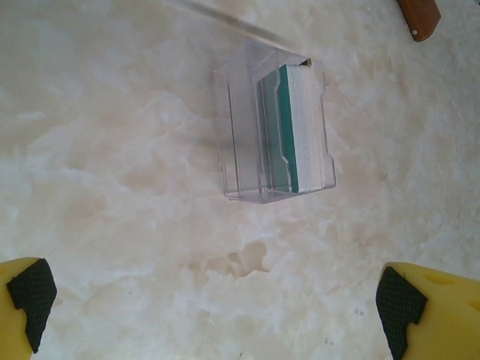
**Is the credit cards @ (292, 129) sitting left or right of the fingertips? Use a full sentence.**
Compared with the jaws, the credit cards @ (292, 129) is off to the right.

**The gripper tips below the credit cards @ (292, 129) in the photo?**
Yes.

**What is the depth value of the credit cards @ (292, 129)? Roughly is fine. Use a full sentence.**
Looking through the camera, the credit cards @ (292, 129) is about 23cm away.

